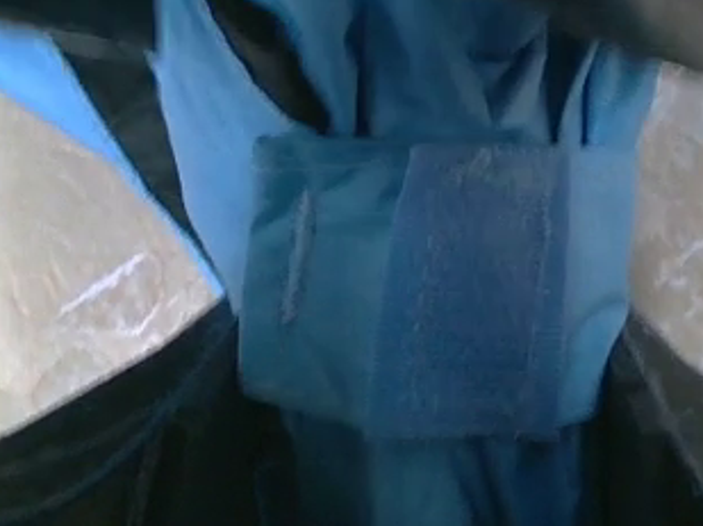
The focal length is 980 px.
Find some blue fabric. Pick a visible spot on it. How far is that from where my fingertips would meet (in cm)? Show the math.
Where the fingertips would meet: pixel (442, 290), depth ≈ 14.8 cm
Blue fabric: pixel (417, 233), depth ≈ 9.7 cm
Ahead = object depth − fingertip depth = 9.7 − 14.8 = -5.1 cm
Right of the fingertips ≈ 0.0 cm
Down from the fingertips ≈ -1.4 cm
Distance = √(ahead² + right² + down²) = √((-5.1)² + 0.0² + (-1.4)²) = 5.3 cm
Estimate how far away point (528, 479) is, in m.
0.104
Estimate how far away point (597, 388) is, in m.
0.108
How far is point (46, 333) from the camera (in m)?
0.171
